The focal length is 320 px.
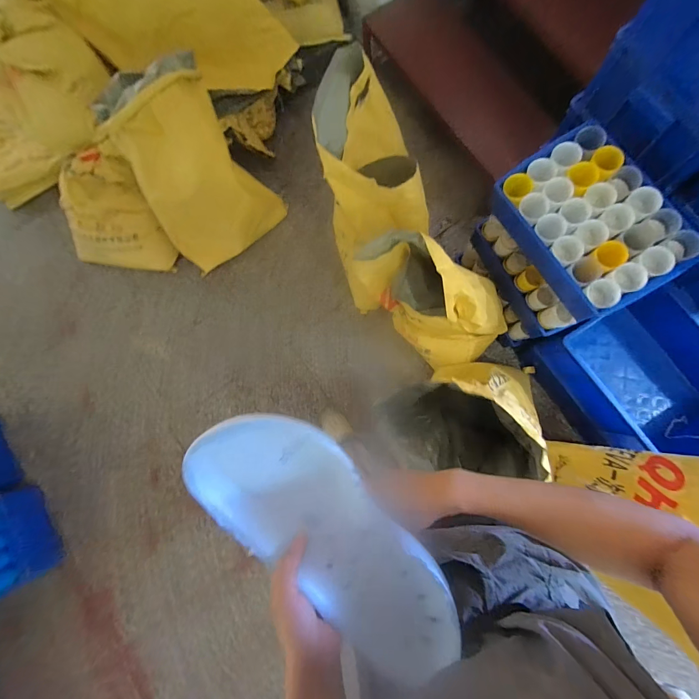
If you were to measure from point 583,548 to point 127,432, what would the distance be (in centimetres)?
158.2

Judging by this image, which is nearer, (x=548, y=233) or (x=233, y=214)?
(x=548, y=233)

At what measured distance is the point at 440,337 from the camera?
1.12 metres

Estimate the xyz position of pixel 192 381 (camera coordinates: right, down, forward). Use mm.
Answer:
(-655, 136, 1347)

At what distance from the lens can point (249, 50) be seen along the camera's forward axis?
4.314ft

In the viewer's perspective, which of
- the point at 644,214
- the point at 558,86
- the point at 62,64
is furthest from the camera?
the point at 558,86

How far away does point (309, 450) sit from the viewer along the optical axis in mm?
333

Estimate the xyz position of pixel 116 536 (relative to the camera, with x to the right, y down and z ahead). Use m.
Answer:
(-0.940, 0.755, 1.298)

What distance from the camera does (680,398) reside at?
0.97 meters

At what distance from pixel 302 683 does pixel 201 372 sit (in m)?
1.22

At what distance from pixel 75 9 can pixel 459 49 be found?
1567mm

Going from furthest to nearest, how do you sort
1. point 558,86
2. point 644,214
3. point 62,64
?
point 558,86 > point 62,64 > point 644,214

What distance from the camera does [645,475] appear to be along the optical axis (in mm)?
782

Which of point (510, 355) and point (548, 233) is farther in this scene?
point (510, 355)

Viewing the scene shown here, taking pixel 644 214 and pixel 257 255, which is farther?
pixel 257 255

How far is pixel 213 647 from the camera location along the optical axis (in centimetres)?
122.4

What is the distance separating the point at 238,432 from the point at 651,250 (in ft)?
3.10

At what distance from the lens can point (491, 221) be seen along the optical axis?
963 millimetres

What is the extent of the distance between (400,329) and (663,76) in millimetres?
844

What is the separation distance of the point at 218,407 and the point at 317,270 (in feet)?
2.28

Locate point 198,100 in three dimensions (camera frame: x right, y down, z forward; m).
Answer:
(-0.502, -0.829, 1.073)

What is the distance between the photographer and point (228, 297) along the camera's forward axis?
1398mm

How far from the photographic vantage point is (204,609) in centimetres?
121.5
